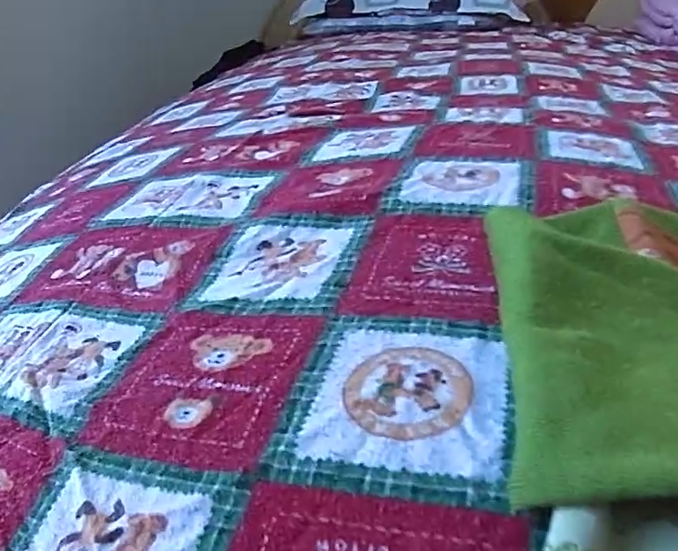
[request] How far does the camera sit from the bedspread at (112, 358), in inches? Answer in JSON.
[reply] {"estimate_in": 10.1}
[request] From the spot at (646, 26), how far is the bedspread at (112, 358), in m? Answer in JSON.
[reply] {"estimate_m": 1.470}
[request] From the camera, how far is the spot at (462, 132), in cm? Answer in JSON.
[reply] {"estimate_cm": 44.7}
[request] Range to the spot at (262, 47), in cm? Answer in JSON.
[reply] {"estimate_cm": 170.3}
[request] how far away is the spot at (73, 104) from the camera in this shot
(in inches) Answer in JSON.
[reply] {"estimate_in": 57.4}
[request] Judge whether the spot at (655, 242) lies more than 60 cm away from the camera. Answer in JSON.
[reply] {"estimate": false}
